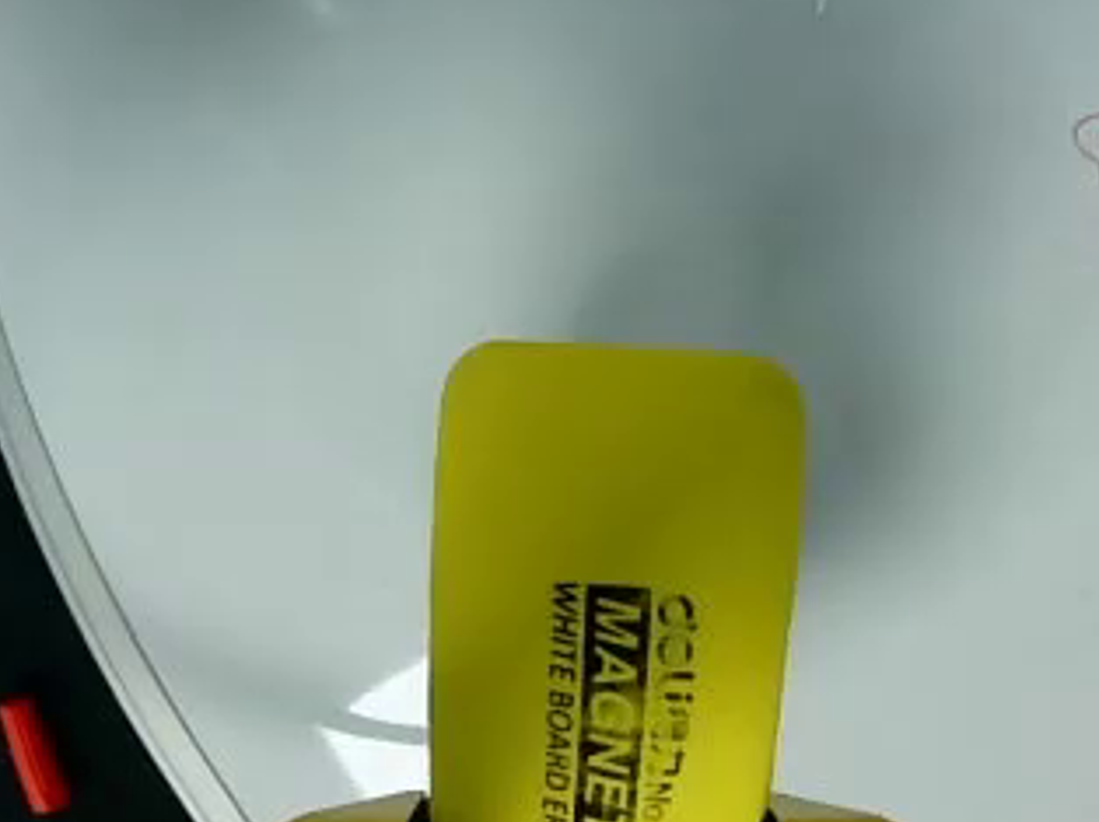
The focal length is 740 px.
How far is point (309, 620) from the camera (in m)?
0.179
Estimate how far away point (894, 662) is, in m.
0.183
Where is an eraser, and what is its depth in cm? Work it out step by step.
Location: (610, 680)
Edges: (425, 690), (782, 707)
Apparent size = √((782 − 425)² + (707 − 690)²) = 357 px
True size ≈ 4.4 cm
Depth = focal length × true size ÷ apparent size = 740 × 4.4 ÷ 357 = 9.1 cm
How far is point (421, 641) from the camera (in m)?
0.179
